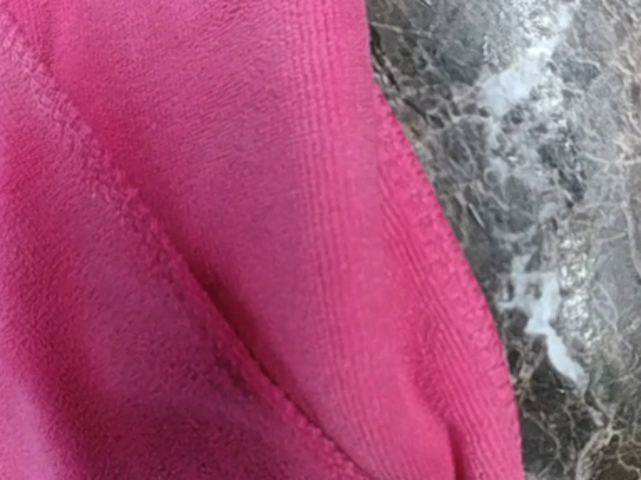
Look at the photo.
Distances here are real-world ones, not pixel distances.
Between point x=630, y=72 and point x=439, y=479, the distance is 87 mm.
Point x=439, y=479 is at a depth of 81 mm.
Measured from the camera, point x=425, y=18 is 78 mm away.
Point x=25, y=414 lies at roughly 88 mm from the camera.
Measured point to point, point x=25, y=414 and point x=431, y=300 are 91 mm apart.
